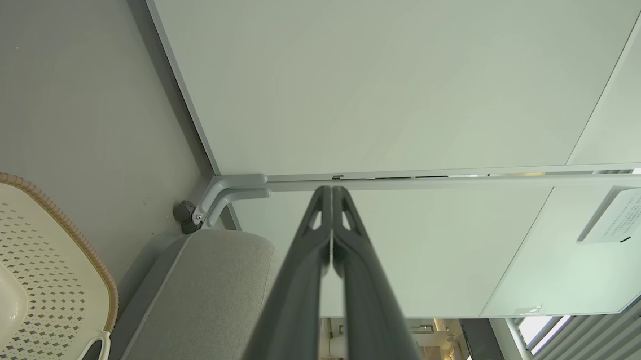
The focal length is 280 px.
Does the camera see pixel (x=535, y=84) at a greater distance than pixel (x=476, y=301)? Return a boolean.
False
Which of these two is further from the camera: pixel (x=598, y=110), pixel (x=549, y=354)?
Pixel (x=549, y=354).
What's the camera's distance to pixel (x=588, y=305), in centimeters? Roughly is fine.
142 centimetres.
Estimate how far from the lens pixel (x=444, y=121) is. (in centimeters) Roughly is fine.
78 centimetres.
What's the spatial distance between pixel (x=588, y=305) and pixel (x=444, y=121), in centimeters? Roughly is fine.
154 centimetres.
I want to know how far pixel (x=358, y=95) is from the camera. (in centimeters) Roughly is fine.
75 centimetres.
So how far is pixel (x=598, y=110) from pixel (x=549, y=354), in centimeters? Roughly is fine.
383 centimetres.
